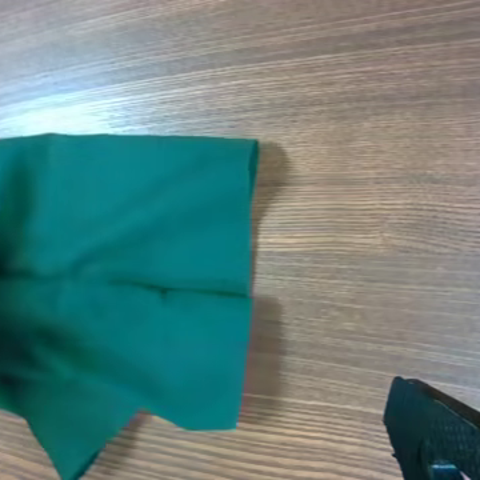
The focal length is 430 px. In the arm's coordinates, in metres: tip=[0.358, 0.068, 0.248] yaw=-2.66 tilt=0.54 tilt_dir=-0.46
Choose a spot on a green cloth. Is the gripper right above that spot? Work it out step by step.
Green cloth: at (34, 267)
Where the gripper would land: (301, 283)
Offset right in the image ≈ -0.256 m
Offset up in the image ≈ 0.005 m
Image right, in the arm's axes = (cos(yaw), sin(yaw)) = (cos(-2.66), sin(-2.66)) = (-0.886, -0.463)
Image up, in the arm's axes = (-sin(yaw), cos(yaw)) = (0.463, -0.886)
Move = offset right · image right + offset up · image up = -0.256 · (-0.886, -0.463) + 0.005 · (0.463, -0.886) = (0.229, 0.114) m
Goal = tip + move = (0.358, 0.068) + (0.229, 0.114) = (0.587, 0.182) m
Distance to move = √(0.229² + 0.114²) = 0.256 m
Lined up (within 0.02 m)? 0.256 ≥ 0.02, so no
